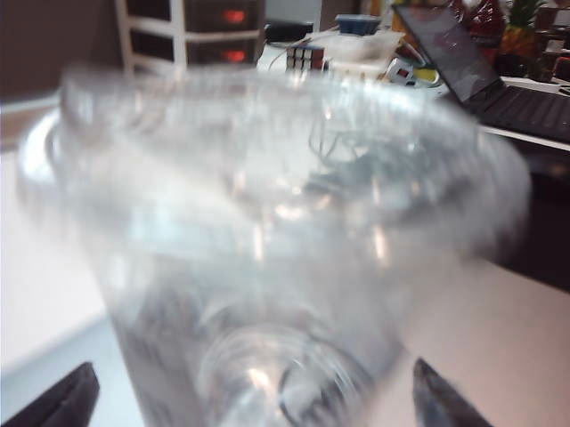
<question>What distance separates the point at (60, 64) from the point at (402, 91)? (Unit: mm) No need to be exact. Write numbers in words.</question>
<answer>five hundred seventy-nine millimetres</answer>
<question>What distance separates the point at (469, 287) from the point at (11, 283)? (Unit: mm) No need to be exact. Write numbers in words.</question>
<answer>two hundred seventy millimetres</answer>
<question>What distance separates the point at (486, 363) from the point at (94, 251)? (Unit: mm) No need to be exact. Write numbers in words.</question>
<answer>two hundred forty millimetres</answer>
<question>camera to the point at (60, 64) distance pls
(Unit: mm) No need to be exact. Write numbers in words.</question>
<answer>five hundred forty-four millimetres</answer>
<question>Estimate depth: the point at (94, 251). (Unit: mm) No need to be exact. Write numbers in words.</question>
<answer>two hundred seventy-one millimetres</answer>
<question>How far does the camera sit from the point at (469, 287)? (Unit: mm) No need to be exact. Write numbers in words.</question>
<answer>two hundred thirty-seven millimetres</answer>
